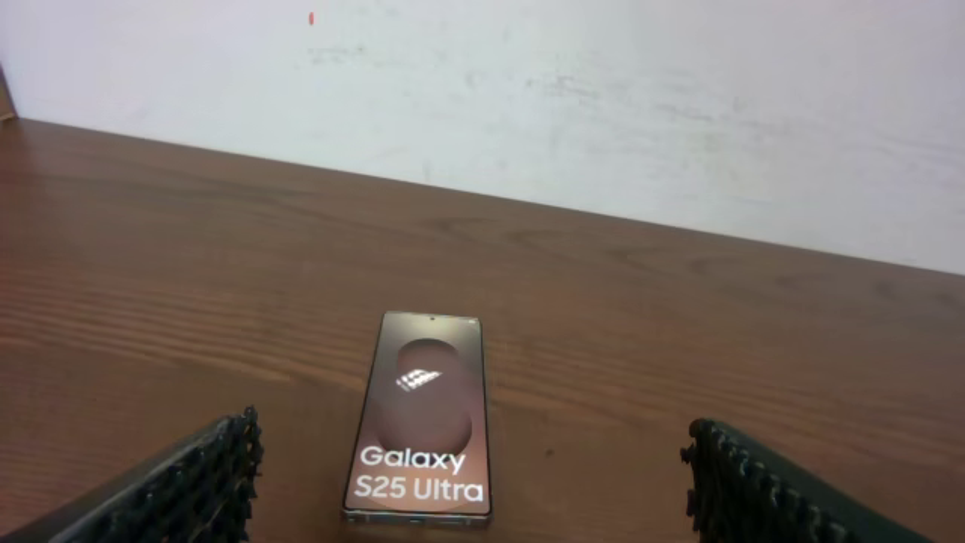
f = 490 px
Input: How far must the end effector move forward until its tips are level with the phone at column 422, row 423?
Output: 15.0 centimeters
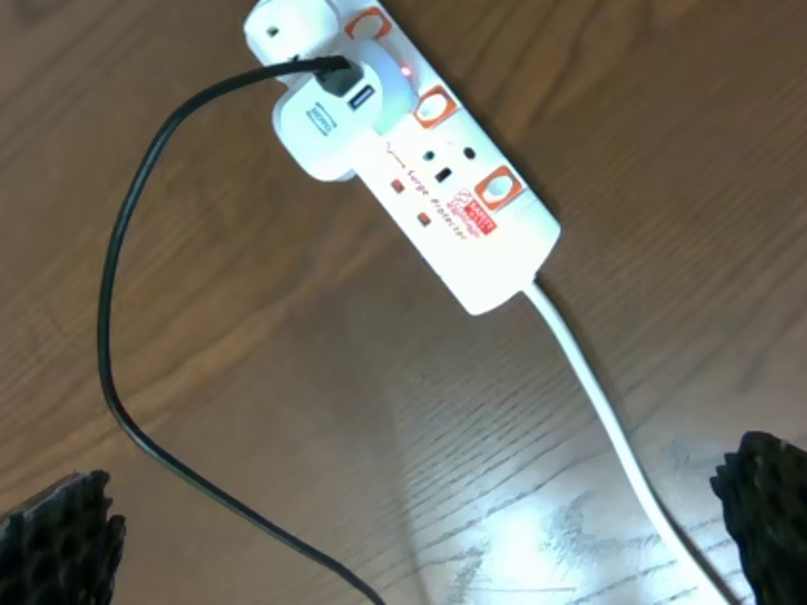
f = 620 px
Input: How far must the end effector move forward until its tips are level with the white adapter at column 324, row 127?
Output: 23.3 centimeters
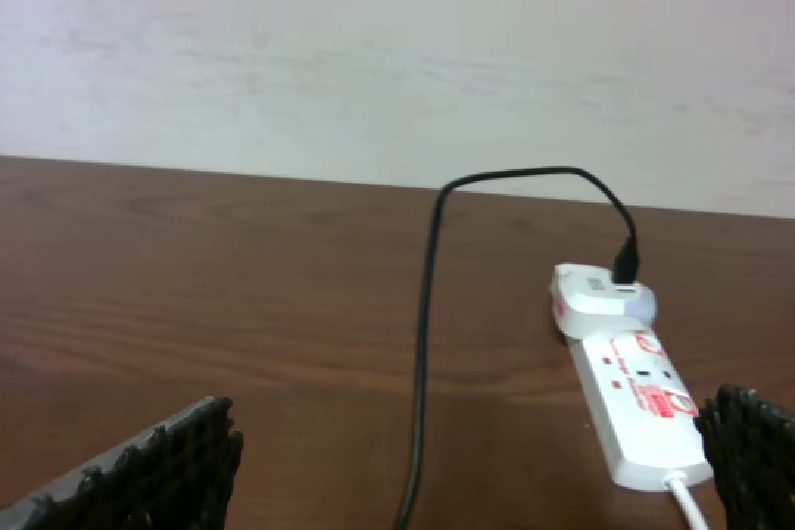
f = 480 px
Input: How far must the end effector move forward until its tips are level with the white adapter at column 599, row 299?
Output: 22.2 centimeters
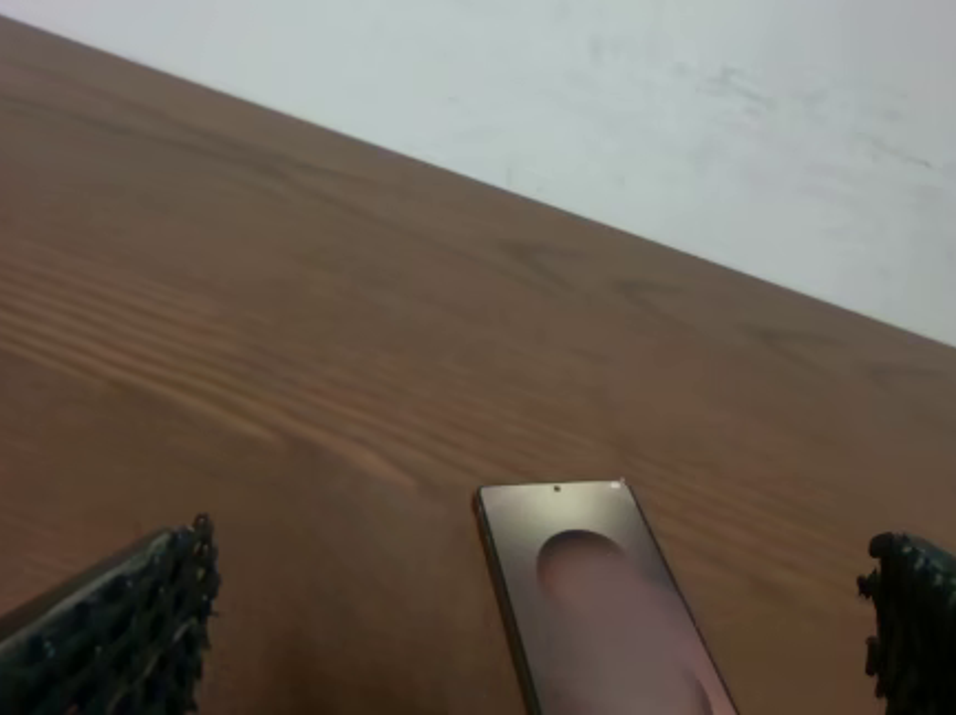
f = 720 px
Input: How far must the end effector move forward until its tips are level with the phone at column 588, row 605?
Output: 13.2 centimeters
